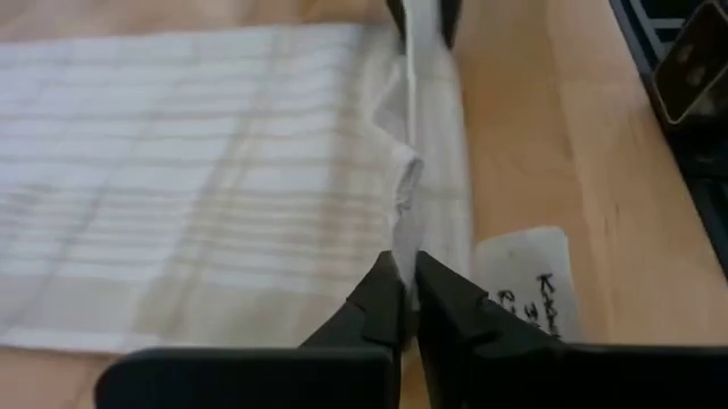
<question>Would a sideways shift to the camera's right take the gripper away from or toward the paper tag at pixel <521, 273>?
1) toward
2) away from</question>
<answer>1</answer>
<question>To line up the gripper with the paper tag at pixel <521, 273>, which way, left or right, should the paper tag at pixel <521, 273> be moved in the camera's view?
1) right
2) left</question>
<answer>2</answer>
